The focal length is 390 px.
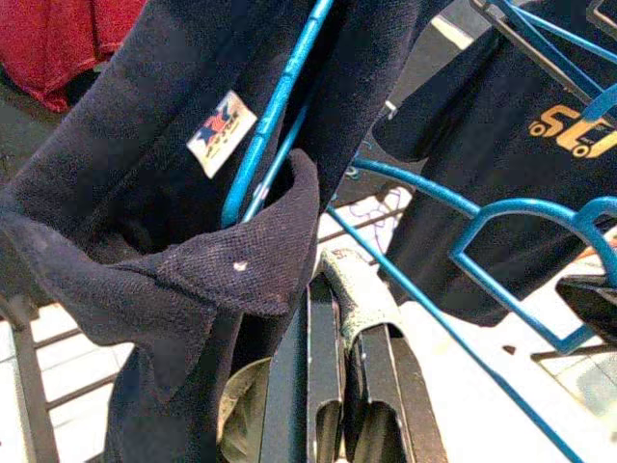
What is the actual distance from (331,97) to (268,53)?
0.03 m

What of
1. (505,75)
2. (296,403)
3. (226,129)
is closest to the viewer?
(296,403)

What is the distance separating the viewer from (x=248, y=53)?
0.425 ft

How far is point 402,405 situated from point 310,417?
0.02 m

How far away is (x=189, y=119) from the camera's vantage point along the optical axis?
0.14 metres

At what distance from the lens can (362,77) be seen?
135 mm

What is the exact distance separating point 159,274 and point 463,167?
1.816 feet

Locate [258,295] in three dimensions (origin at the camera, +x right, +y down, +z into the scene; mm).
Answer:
(-11, 14, 84)

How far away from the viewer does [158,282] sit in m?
0.08

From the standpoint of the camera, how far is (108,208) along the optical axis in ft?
0.52

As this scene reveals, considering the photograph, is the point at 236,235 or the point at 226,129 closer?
the point at 236,235

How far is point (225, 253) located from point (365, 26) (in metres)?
0.09

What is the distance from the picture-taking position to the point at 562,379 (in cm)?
98.1

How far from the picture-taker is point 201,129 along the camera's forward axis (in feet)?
0.47

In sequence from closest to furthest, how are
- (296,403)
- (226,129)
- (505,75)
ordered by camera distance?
(296,403) < (226,129) < (505,75)

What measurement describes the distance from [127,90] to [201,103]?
0.082 feet

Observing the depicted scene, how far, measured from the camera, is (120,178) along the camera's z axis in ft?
0.49

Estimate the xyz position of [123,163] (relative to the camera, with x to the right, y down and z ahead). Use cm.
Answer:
(-7.1, -2.5, 14.6)

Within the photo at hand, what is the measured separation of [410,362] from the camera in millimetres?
72

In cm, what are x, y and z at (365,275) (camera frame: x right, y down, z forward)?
(1.3, 1.1, 8.9)

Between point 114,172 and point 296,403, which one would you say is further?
point 114,172

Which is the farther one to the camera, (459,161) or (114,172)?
(459,161)
